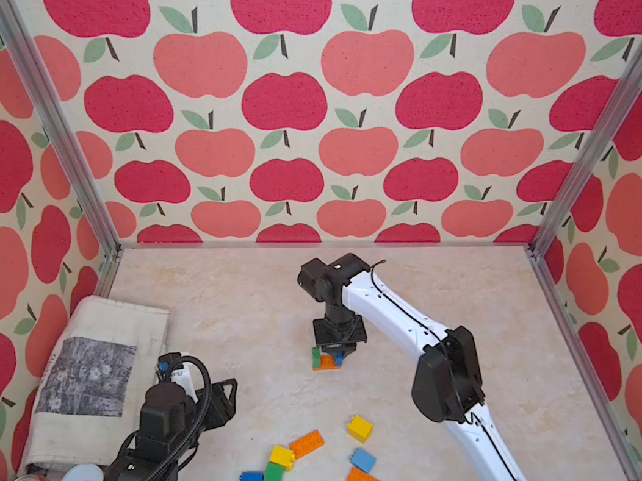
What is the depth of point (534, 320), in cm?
108.4
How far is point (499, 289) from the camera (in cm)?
114.1
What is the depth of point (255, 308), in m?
1.114
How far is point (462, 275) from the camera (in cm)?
116.8
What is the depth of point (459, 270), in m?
1.181
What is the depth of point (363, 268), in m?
0.756
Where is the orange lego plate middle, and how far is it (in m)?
(358, 479), 0.834 m
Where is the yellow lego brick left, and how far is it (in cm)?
(284, 456), 84.4 cm
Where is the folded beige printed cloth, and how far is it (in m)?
(99, 366), 0.927 m
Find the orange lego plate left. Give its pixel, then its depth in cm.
(310, 444), 88.0 cm
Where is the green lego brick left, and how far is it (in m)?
(273, 473), 0.832 m
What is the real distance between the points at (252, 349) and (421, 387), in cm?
47.7
